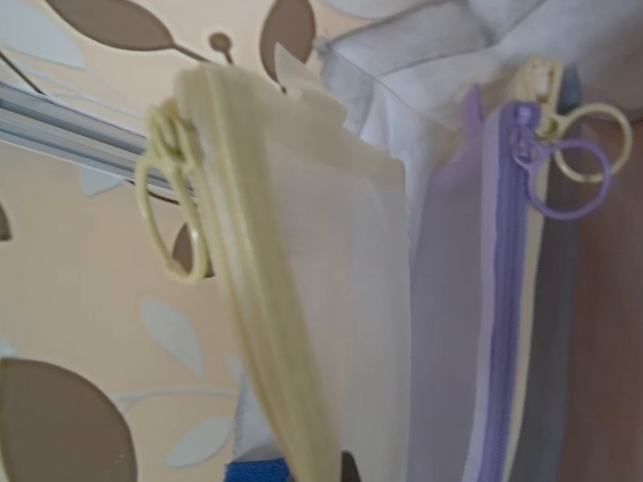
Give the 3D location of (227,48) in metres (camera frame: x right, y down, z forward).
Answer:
(-0.075, -0.143, 0.308)

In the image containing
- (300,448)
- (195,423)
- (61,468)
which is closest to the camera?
(300,448)

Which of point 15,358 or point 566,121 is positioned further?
point 15,358

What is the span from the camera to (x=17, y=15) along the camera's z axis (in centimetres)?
27.4

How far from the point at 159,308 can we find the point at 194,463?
0.465 feet

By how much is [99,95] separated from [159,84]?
0.06 meters

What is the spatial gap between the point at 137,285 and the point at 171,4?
231 millimetres

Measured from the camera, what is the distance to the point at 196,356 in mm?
380

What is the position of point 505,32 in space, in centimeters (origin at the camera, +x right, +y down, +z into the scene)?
(6.6, -7.0, 13.8)

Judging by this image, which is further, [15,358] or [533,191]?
[15,358]

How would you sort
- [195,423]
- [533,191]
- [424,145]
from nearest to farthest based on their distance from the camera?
[533,191], [424,145], [195,423]

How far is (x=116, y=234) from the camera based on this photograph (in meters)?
0.37

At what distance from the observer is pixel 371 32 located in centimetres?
15.8

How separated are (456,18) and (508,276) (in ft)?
0.28

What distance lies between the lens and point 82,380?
0.31 meters

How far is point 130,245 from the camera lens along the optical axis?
0.38 metres

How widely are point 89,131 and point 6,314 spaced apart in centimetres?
16.6

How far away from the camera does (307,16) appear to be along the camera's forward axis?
11.38 inches

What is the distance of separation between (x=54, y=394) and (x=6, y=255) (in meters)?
0.11

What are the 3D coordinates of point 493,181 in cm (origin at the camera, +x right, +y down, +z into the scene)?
(5.4, -1.7, 11.9)

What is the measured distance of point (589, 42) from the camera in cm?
14.0

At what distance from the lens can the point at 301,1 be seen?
0.28 m
